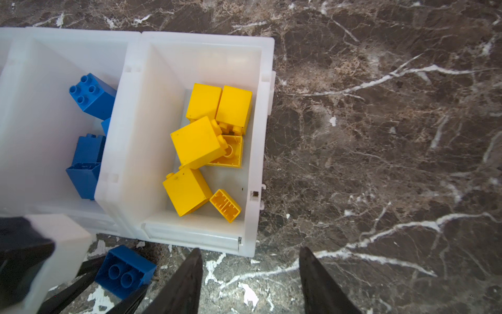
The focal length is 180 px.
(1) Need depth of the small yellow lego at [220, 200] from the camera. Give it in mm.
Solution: About 189 millimetres.
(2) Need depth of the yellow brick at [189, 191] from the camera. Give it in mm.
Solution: About 179 millimetres.
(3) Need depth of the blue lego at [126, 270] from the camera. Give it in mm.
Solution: About 185 millimetres.
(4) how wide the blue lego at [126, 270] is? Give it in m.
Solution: About 0.048 metres.
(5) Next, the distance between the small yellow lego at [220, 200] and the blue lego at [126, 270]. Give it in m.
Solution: About 0.120 metres.
